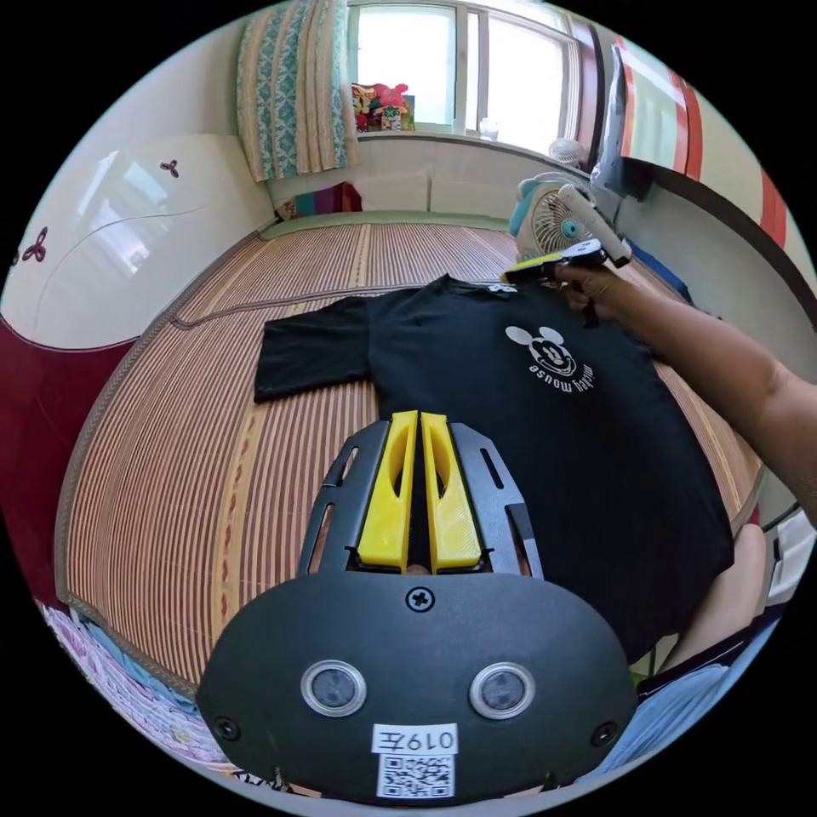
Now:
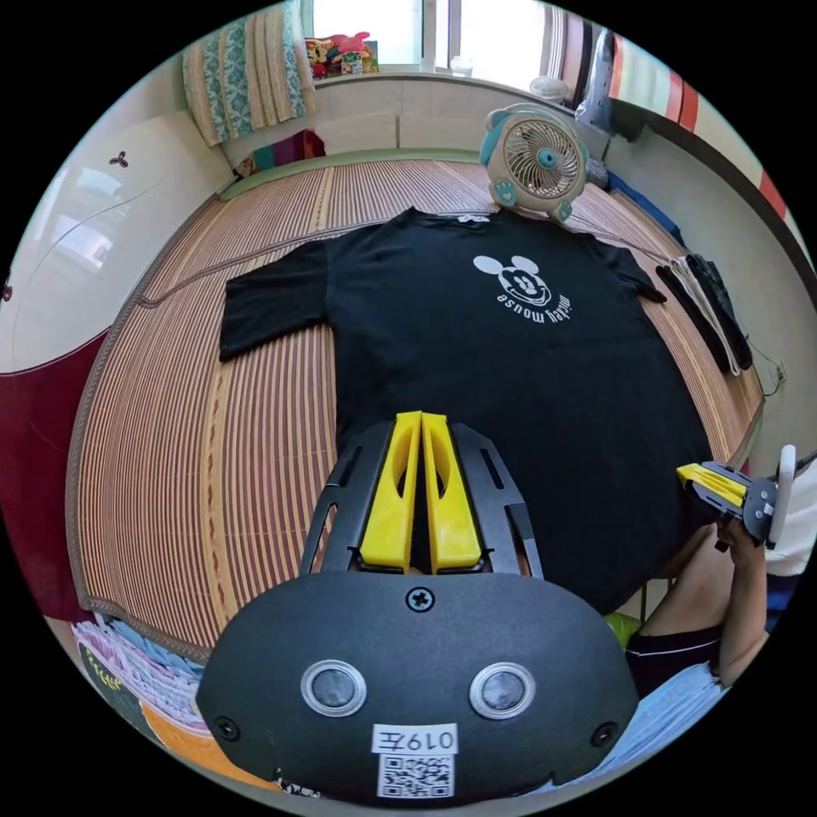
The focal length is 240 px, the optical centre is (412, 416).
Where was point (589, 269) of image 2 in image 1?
[608, 337]
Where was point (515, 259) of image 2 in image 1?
[542, 330]
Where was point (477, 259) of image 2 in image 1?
[508, 330]
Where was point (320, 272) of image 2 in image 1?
[361, 329]
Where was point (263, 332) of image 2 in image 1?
[302, 380]
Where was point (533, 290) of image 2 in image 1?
[560, 361]
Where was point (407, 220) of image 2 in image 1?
[442, 287]
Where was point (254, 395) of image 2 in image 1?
[289, 442]
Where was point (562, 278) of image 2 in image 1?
[584, 347]
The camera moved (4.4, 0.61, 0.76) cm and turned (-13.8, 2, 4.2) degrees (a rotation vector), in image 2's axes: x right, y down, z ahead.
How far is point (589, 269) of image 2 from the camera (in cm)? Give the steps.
Same point in image 1: (608, 337)
Lens distortion: too large to triangulate
Depth by eye ≈ 43.4 cm
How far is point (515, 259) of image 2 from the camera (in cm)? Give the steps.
Same point in image 1: (542, 330)
Lens distortion: too large to triangulate
Depth by eye ≈ 41.6 cm
